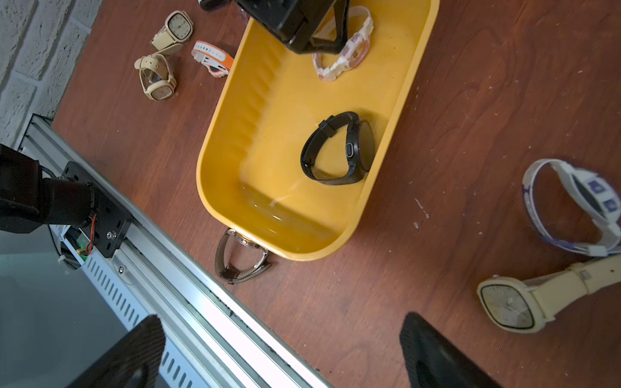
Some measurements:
I'd like the distance from the camera to the point at column 530, row 272. Tell me briefly.
Answer: Estimated at 209 mm.
I'd like the distance from the camera to the point at column 237, row 273. Tell me briefly.
Answer: 272 mm, roughly.
Is the point at column 362, row 168 nearer the camera than the point at column 107, row 355 is?
Answer: Nope
How far does the camera sit from the point at column 341, row 218? Tell me briefly.
Answer: It's roughly 251 mm from the lens.
distance from camera to the point at column 343, row 22? Tell me briefly.
Answer: Looks like 206 mm.
I'd like the distance from the camera to the point at column 405, row 296. Tell me briefly.
Answer: 230 mm.
distance from the point at column 362, row 168 to the point at column 405, row 296? Tell me briefly.
Answer: Just about 112 mm.
